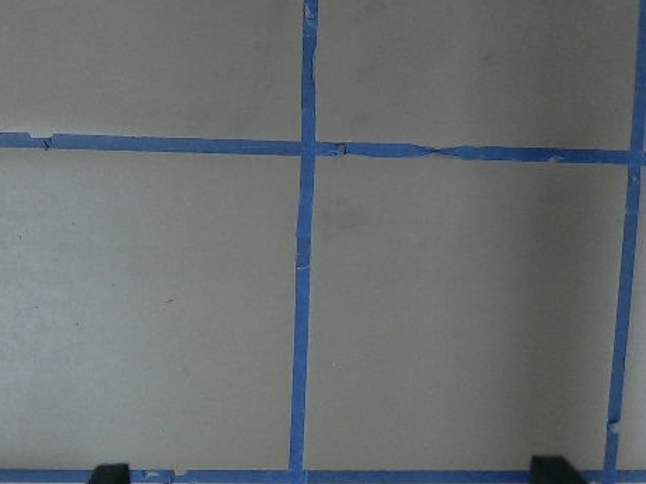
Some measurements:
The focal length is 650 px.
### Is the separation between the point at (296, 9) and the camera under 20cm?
no

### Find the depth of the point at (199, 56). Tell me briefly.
Roughly 44.4cm.

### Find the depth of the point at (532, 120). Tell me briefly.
47.7cm.

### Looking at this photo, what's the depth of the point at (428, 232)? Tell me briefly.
Its depth is about 47.6cm.

